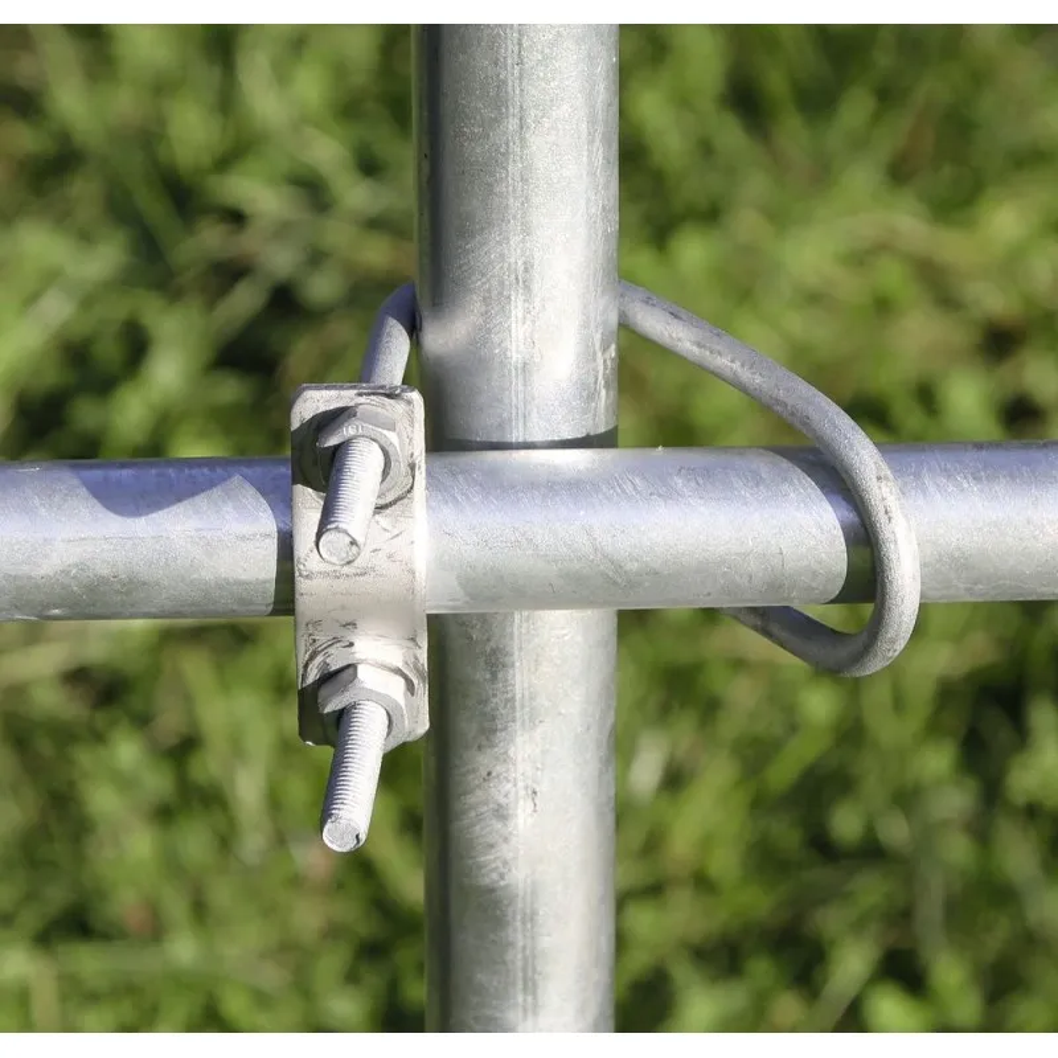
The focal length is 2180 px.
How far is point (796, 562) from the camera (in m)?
0.449
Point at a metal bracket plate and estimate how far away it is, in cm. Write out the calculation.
Pixel: (368, 583)
Edges: (352, 385), (386, 747)
Size in the image = sqrt((386 - 352)**2 + (747 - 385)**2) = 364 px
Actual size ~ 7.3 cm
Distance from the camera = focal length * actual size / size in the image = 2180 * 7.3 / 364 = 43.7 cm
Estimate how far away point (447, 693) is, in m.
0.506
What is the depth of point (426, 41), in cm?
47.4
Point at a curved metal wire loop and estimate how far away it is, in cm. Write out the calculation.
Pixel: (848, 466)
Edges: (628, 283), (901, 648)
Size in the image = sqrt((901 - 628)**2 + (648 - 283)**2) = 456 px
Actual size ~ 9.7 cm
Distance from the camera = focal length * actual size / size in the image = 2180 * 9.7 / 456 = 46.4 cm
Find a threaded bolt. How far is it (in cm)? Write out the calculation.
Pixel: (353, 776)
Edges: (339, 851), (368, 702)
Size in the image = sqrt((368 - 339)**2 + (851 - 702)**2) = 152 px
Actual size ~ 2.9 cm
Distance from the camera = focal length * actual size / size in the image = 2180 * 2.9 / 152 = 41.6 cm
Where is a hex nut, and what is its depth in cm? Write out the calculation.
Pixel: (381, 435)
Edges: (349, 407), (409, 487)
Size in the image = sqrt((409 - 349)**2 + (487 - 407)**2) = 100 px
Actual size ~ 1.9 cm
Distance from the camera = focal length * actual size / size in the image = 2180 * 1.9 / 100 = 41.4 cm
